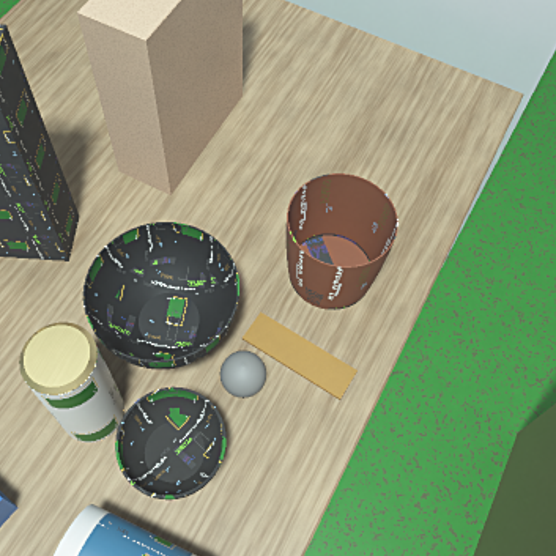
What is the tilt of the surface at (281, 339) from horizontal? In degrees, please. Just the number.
0
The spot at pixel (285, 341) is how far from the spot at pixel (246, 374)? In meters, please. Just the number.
0.066
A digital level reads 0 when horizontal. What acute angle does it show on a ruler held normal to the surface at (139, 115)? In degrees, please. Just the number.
0
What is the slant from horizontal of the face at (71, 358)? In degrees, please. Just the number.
0
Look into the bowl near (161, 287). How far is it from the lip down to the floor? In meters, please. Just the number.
0.065
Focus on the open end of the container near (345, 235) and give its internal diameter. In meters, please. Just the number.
0.092
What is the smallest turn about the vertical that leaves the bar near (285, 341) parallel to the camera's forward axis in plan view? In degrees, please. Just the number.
62
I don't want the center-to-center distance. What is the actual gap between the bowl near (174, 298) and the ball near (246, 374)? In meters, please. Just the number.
0.015
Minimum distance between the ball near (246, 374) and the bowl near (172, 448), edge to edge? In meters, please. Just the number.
0.022
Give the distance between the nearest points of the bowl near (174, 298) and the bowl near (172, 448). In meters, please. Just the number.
0.015
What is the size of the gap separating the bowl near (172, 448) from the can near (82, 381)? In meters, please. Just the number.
0.009
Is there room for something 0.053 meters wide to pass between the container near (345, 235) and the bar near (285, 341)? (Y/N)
N
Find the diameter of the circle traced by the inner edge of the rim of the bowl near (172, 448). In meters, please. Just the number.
0.082
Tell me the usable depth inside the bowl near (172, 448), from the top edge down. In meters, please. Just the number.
0.034
